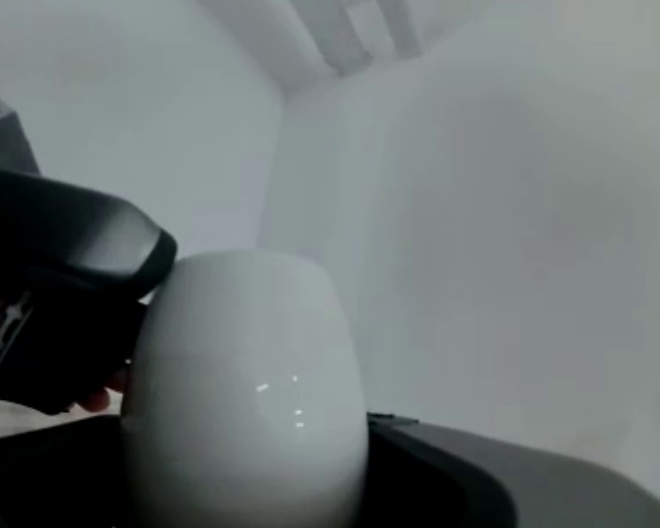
**Question:** Tell me the distance between the spot at x=404, y=81 and the spot at x=416, y=317. (in cm)
**Answer:** around 68.4cm

**Question:** What is the distance between the spot at x=245, y=201 and the cup @ x=243, y=441, measured point to point? (in cm)
**Answer:** around 76.9cm

**Question:** Is the cup @ x=243, y=441 less than 10cm from the camera? (yes/no)
**Answer:** yes

**Question:** Distance of the spot at x=149, y=390 from the lens? (in cm)
**Answer:** around 5.8cm

**Question:** Can you tell me which is farther away, the spot at x=311, y=464 or the spot at x=416, y=317?
**Answer:** the spot at x=416, y=317

**Question:** What's the distance from my viewpoint to the spot at x=266, y=58? (in cm)
**Answer:** around 82.3cm

**Question:** The spot at x=144, y=418 or the spot at x=245, y=201: which one is nearer the camera?
**Answer:** the spot at x=144, y=418

